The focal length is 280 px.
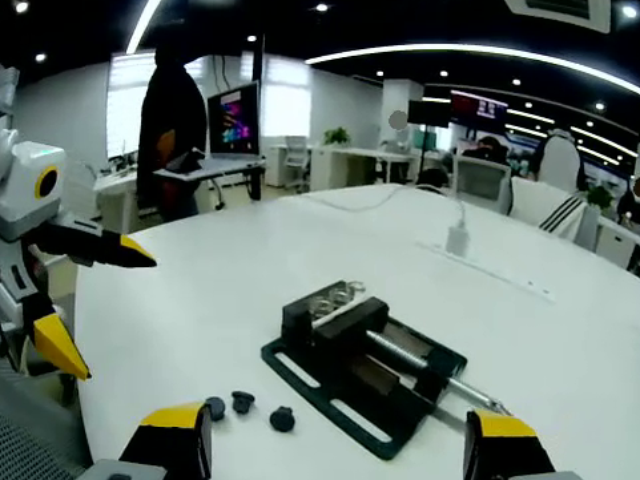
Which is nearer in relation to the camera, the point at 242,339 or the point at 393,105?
the point at 242,339

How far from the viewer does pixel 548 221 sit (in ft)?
2.667

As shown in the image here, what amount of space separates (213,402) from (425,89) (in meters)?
6.101

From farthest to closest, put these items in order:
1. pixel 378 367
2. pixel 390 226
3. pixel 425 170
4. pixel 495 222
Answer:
pixel 425 170 → pixel 495 222 → pixel 390 226 → pixel 378 367

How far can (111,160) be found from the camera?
311.6 cm

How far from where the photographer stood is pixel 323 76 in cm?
471.8

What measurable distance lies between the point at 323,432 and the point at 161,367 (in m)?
0.154

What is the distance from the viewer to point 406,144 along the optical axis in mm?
3805

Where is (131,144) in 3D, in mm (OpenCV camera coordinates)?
(-2737, -1481, 3275)

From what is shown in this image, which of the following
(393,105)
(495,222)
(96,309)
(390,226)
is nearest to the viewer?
(96,309)

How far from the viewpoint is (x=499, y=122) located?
225.9 centimetres

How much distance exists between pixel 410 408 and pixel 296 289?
21.3 cm

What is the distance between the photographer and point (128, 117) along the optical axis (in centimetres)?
311.8

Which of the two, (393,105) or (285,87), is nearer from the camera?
(285,87)

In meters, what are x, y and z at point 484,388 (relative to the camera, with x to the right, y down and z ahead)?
(0.146, 0.127, 0.192)

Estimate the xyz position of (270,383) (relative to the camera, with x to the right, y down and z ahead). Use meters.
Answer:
(-0.041, 0.114, 0.203)

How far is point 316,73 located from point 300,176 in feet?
6.981

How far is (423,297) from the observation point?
1.106ft

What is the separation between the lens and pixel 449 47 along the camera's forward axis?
2.875m

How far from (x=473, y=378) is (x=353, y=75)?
596.8cm

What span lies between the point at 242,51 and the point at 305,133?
191.2 cm

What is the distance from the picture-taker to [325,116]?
498.8 centimetres

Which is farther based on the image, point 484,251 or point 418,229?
point 418,229
